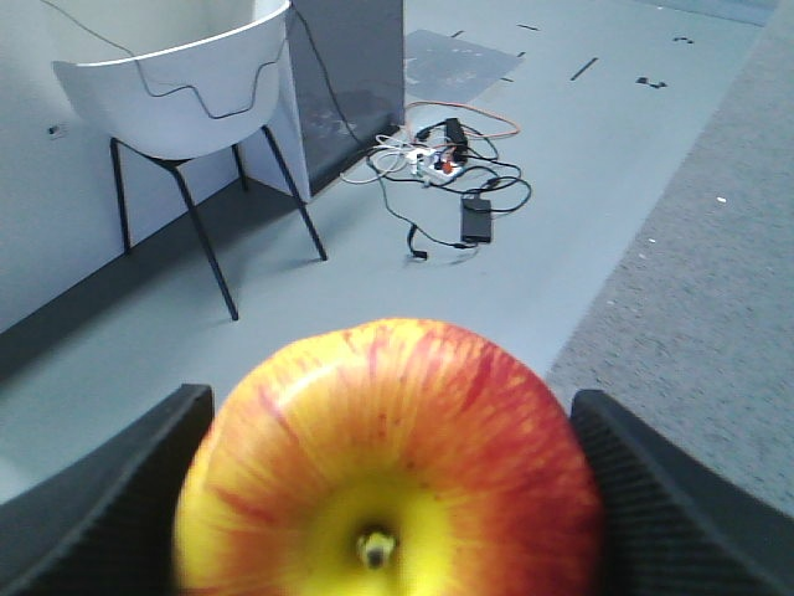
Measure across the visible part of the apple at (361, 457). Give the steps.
True size ≈ 6.0 cm
Edges: (195, 457), (583, 457)
Apparent size = 583 − 195 = 388 px
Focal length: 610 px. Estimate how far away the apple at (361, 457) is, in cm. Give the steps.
Depth = focal length × true size ÷ apparent size = 610 × 6.0 ÷ 388 = 9.4 cm
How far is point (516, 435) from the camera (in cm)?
9.2
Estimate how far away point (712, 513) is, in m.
0.074
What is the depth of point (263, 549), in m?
0.087
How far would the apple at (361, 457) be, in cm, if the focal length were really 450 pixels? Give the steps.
Depth = focal length × true size ÷ apparent size = 450 × 6.0 ÷ 388 = 7.0 cm
